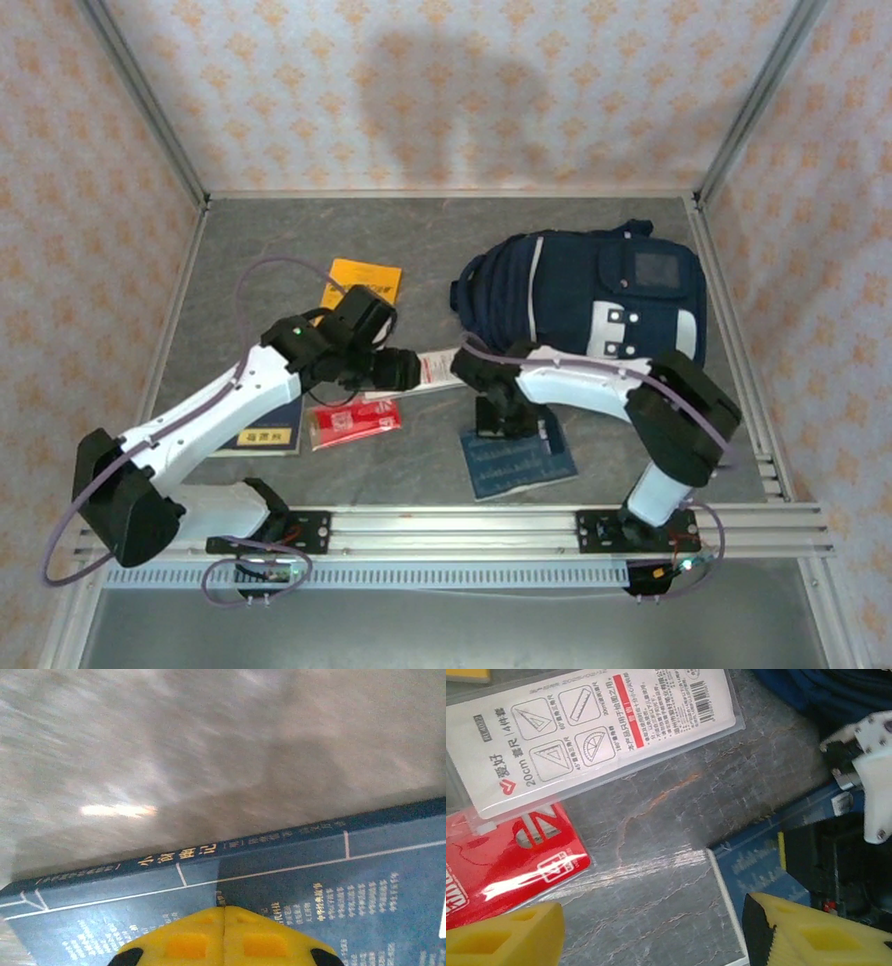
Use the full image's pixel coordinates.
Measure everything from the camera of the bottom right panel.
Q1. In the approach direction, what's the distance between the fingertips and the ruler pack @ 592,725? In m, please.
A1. 0.146 meters

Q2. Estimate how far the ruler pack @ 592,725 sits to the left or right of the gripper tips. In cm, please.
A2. Left 4.4 centimeters

